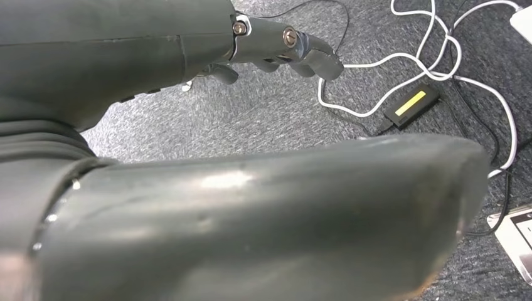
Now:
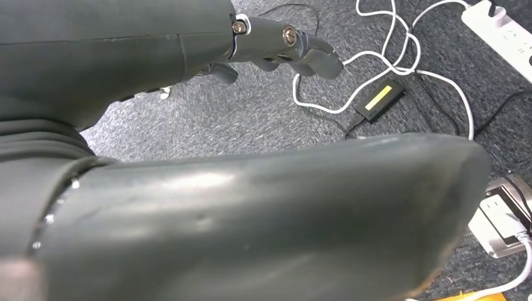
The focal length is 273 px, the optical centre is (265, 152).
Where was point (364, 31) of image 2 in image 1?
[398, 31]
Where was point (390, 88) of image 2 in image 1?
[424, 94]
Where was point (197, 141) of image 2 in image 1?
[216, 136]
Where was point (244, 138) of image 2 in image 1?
[264, 136]
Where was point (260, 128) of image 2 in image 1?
[282, 127]
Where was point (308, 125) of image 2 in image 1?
[332, 127]
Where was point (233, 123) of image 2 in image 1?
[254, 120]
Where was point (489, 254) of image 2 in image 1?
[526, 281]
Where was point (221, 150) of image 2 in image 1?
[240, 146]
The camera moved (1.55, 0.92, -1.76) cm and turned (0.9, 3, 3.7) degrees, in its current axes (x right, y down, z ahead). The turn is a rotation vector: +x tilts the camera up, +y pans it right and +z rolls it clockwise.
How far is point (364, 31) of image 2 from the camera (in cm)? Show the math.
Same point in image 1: (398, 31)
Lens distortion: small
Without the rotation = (398, 31) rotated by (-0.9, -3, -3.7) degrees = (372, 31)
Shift in x = 372 − 364 = 8 px, too small to triangulate
Estimated depth ≈ 69.3 cm
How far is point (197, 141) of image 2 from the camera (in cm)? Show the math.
Same point in image 1: (216, 136)
Lens distortion: small
Without the rotation = (216, 136) rotated by (-0.9, -3, -3.7) degrees = (200, 144)
Shift in x = 200 − 197 = 3 px, too small to triangulate
Estimated depth ≈ 84.1 cm
